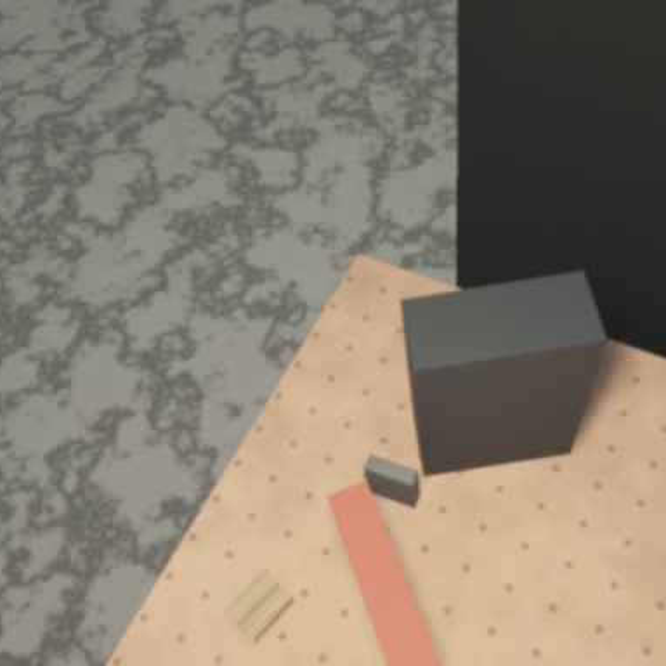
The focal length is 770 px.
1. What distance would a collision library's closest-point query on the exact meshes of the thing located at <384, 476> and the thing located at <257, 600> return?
130 mm
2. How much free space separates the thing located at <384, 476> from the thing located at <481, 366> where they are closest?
19 mm
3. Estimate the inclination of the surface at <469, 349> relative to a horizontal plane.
0°
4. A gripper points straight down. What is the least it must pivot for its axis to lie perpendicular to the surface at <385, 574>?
0°
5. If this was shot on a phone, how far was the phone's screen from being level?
33°
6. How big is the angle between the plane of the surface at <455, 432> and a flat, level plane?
90°
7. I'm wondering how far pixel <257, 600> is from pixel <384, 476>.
171 mm
